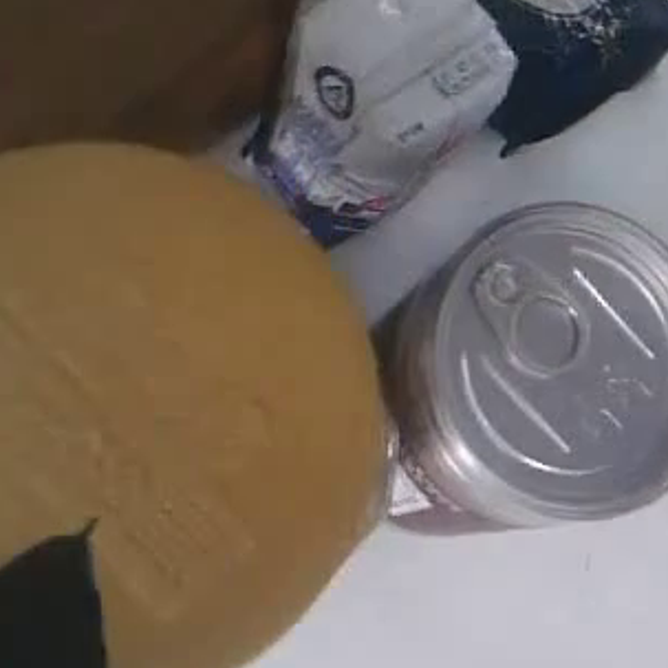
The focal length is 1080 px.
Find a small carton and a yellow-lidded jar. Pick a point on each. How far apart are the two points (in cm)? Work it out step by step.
Small carton: pixel (384, 69), depth ≈ 26.7 cm
Yellow-lidded jar: pixel (76, 400), depth ≈ 17.4 cm
Gap across the image ≈ 8.6 cm
Depth gap = 26.7 - 17.4 = 9.3 cm
Distance = sqrt(gap across the image^2 + depth gap^2) = sqrt(8.6^2 + 9.3^2) = 12.7 cm
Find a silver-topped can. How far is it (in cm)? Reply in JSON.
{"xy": [572, 367], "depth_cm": 25.0}
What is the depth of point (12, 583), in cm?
10.3
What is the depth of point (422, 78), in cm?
27.0
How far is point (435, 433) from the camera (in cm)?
24.3
